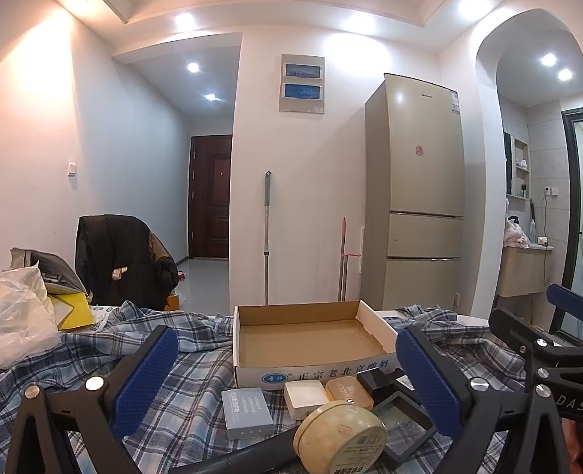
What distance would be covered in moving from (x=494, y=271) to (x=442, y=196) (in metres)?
0.781

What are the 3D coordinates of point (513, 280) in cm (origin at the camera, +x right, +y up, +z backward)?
(172.8, -30.7, -149.0)

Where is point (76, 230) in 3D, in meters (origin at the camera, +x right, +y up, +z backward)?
(-1.684, 0.076, -1.561)

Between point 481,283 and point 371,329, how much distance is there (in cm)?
160.4

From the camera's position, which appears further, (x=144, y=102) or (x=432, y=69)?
(x=144, y=102)

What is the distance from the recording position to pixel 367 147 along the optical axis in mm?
1725

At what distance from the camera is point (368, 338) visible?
16.59 inches

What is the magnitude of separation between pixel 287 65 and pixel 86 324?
2014mm

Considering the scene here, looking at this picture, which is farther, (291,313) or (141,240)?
(141,240)

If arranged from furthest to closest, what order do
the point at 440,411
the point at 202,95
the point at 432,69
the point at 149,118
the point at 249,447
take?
1. the point at 202,95
2. the point at 149,118
3. the point at 432,69
4. the point at 249,447
5. the point at 440,411

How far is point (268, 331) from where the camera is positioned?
442 millimetres

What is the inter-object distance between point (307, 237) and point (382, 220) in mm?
563

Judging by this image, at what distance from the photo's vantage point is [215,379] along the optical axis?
0.939 ft

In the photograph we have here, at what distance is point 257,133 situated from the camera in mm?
1753

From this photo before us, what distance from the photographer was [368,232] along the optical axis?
173.7 centimetres

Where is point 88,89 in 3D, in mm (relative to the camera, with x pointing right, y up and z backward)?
(-1650, 1244, -1423)

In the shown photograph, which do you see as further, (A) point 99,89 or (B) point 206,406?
(A) point 99,89

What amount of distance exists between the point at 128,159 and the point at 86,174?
73.7 centimetres

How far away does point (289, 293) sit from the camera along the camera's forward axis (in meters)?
1.853

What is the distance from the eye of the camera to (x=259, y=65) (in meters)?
1.692

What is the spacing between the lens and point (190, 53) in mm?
1975

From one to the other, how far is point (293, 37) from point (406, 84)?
3.404 ft

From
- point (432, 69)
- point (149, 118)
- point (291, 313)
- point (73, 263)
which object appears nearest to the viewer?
point (291, 313)
